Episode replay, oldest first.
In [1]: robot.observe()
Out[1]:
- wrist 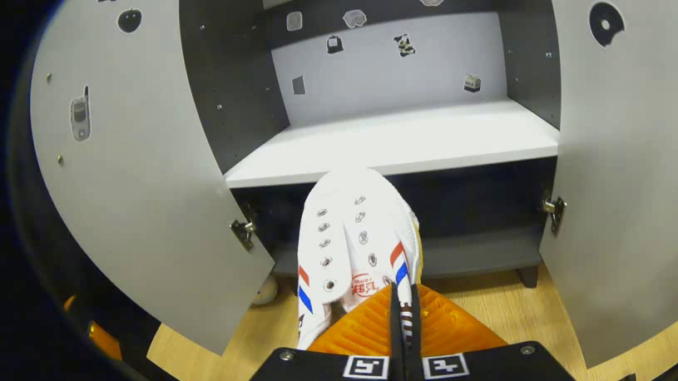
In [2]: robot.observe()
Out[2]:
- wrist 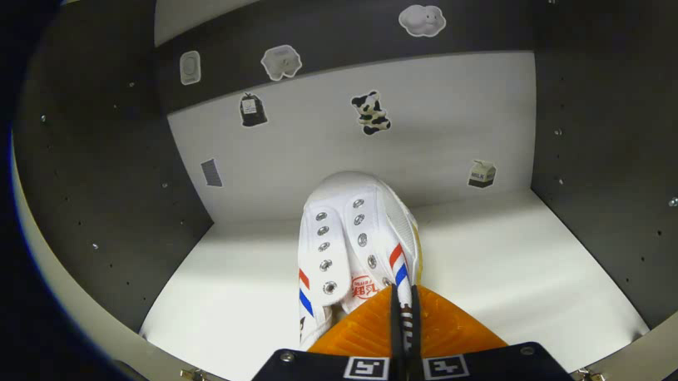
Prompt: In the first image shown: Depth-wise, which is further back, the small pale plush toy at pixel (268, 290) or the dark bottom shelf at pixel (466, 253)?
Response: the small pale plush toy

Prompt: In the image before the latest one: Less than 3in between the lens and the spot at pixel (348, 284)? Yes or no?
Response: no

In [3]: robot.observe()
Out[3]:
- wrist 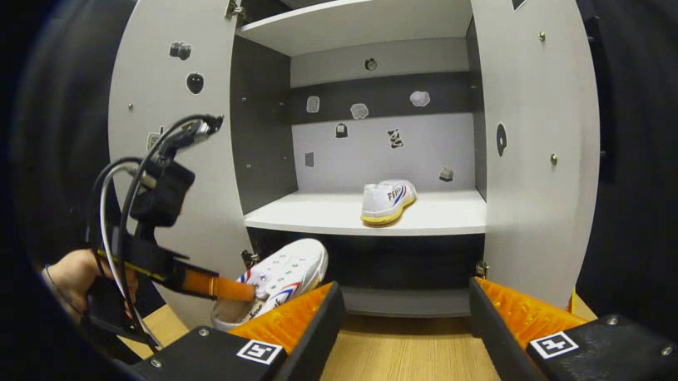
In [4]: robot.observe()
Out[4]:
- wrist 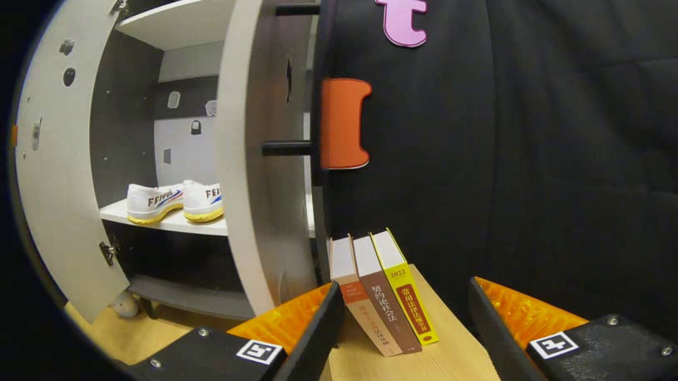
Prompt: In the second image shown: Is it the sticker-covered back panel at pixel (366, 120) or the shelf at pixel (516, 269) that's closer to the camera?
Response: the shelf

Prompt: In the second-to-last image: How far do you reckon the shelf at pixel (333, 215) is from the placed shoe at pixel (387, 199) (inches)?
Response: about 5in

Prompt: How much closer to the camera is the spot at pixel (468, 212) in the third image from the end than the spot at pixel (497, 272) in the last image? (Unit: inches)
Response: 23in

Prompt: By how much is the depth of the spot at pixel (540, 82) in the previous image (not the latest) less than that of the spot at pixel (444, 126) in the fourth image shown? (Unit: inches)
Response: 28in

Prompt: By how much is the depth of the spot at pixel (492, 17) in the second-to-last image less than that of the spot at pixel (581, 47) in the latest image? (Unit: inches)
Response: 9in

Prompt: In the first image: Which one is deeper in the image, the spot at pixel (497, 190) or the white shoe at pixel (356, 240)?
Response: the spot at pixel (497, 190)

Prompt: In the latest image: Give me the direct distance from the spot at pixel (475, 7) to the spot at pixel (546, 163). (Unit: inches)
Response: about 31in

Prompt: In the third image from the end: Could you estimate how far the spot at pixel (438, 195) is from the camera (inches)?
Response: about 13in

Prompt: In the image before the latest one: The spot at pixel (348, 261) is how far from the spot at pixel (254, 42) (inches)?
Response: about 27in

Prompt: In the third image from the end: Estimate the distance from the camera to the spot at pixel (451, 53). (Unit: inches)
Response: about 9in

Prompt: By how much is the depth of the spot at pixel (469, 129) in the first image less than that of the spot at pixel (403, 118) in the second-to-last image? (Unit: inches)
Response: 12in

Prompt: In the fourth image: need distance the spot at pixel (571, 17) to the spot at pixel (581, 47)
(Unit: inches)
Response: about 6in

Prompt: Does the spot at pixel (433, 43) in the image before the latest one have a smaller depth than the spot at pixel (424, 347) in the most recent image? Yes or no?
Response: no

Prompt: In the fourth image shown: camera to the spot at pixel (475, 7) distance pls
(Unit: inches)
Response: about 28in

